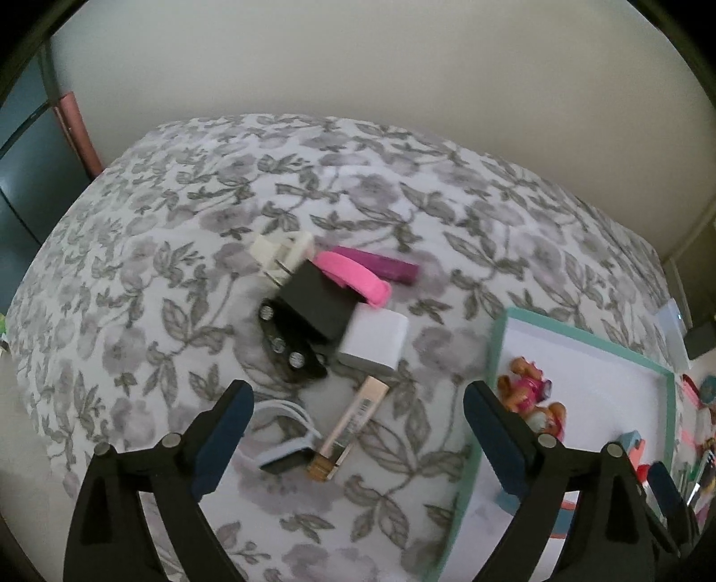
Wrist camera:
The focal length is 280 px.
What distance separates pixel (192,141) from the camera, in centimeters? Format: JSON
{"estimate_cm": 41.0}
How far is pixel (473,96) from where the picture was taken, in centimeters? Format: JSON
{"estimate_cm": 32.1}
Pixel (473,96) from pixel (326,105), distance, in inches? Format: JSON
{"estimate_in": 10.7}
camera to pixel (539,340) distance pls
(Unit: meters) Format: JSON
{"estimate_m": 0.211}
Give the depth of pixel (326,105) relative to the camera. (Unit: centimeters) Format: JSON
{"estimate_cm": 42.2}
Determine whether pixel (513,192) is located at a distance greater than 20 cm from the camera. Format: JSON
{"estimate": true}
